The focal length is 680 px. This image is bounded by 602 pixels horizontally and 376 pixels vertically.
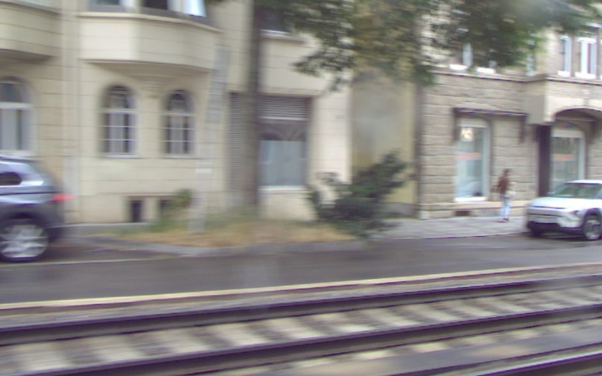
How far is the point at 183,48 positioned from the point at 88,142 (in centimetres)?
319

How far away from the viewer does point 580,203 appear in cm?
1865

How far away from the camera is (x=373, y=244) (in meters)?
14.8

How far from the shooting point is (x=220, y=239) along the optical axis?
41.1ft

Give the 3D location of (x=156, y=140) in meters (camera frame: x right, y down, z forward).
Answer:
(-3.61, -1.12, 16.65)

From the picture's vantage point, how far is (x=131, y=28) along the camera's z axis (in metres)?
15.7

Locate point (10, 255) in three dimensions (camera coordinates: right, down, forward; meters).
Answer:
(-4.57, 1.01, 10.39)

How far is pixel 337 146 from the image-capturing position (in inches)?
784

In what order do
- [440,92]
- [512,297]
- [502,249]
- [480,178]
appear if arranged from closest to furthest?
[512,297] < [502,249] < [440,92] < [480,178]

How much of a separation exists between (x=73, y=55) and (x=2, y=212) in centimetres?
606

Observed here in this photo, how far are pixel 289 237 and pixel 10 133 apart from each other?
6.85 metres

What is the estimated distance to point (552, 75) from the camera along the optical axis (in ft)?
78.6

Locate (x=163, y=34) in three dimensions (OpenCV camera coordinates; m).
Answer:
(-3.32, -3.52, 16.07)

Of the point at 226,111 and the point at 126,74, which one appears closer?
the point at 126,74

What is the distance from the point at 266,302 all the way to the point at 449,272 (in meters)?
3.62

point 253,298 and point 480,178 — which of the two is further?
point 480,178

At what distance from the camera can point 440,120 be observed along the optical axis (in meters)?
22.3

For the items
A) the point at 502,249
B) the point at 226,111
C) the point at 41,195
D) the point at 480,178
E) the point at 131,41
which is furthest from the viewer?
the point at 480,178

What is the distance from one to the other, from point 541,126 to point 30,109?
1842cm

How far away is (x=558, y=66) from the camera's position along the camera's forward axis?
2444 centimetres

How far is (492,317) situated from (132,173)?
10.9 meters

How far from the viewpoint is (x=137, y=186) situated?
16385 mm

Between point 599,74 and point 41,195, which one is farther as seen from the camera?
point 599,74
